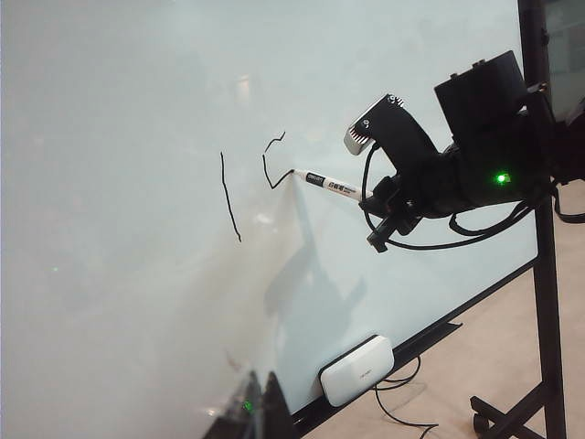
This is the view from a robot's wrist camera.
The freshly angled black stroke at [272, 187] has a depth from the camera of twenty-two inches.
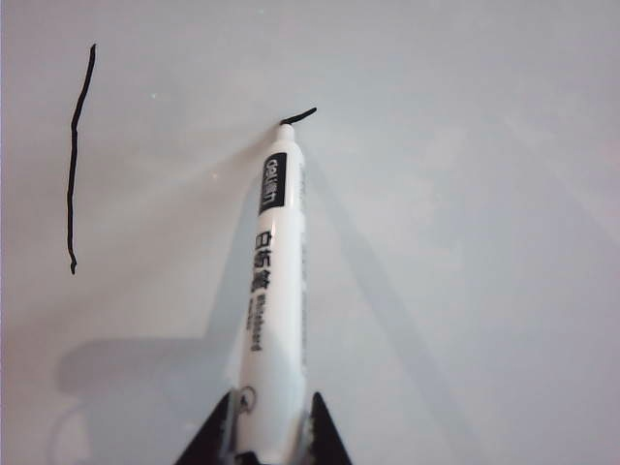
The spot at pixel [197, 349] has a depth from the camera of ten inches.
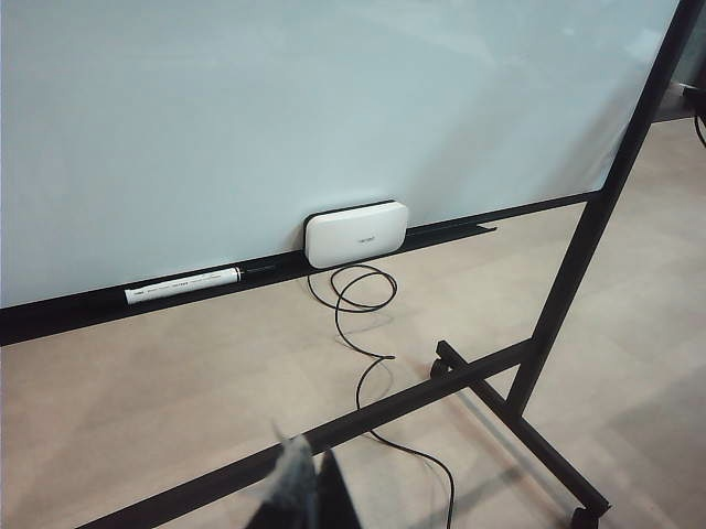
The spot at pixel [537, 409] has a depth from the camera of fifty-two inches.
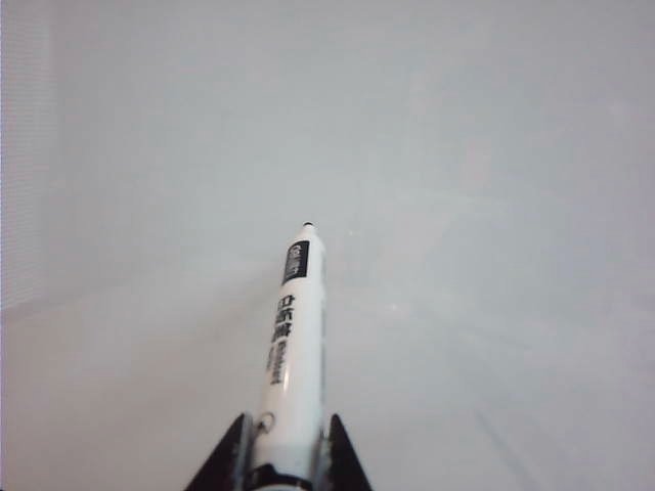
The marker pen at [291, 349] has a depth from the camera of five inches.
